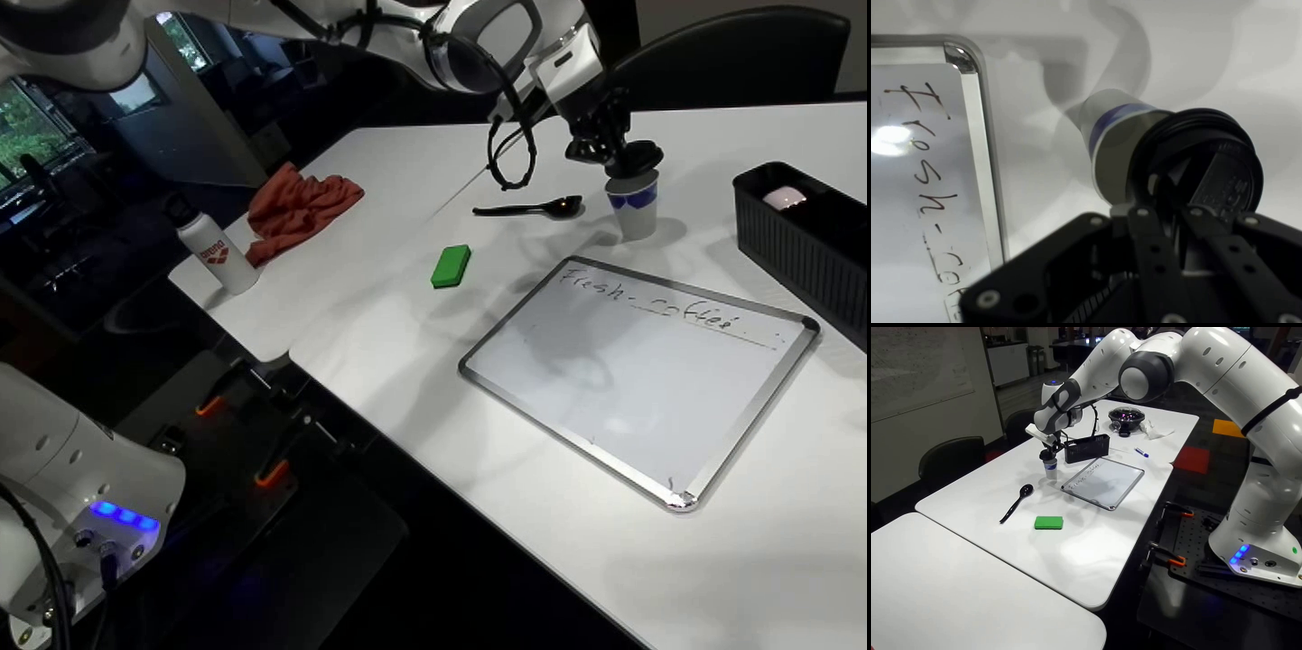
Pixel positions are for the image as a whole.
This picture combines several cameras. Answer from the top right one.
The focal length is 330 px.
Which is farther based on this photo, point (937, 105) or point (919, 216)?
point (919, 216)

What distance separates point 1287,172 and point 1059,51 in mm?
276

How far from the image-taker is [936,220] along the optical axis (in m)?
0.28

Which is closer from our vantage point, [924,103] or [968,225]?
[924,103]

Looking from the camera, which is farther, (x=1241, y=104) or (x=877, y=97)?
(x=1241, y=104)

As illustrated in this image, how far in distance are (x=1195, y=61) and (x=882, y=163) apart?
0.26 m

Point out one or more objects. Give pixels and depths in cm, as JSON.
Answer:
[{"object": "round black plastic lid", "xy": [1221, 173], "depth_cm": 16.1}]

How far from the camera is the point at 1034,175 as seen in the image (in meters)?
0.29

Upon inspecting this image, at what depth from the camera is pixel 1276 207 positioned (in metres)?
0.37

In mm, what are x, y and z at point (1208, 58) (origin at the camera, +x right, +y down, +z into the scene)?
(102, -86, 274)

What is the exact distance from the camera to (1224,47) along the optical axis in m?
0.27

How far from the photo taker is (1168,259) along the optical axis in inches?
3.64

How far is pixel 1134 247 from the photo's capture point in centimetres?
9.8

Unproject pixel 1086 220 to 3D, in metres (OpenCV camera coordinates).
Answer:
(0.000, 0.022, 0.120)

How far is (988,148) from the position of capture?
0.26 metres

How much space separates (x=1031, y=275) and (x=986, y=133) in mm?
183

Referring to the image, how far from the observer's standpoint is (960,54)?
0.23m

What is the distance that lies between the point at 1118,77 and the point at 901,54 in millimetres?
153
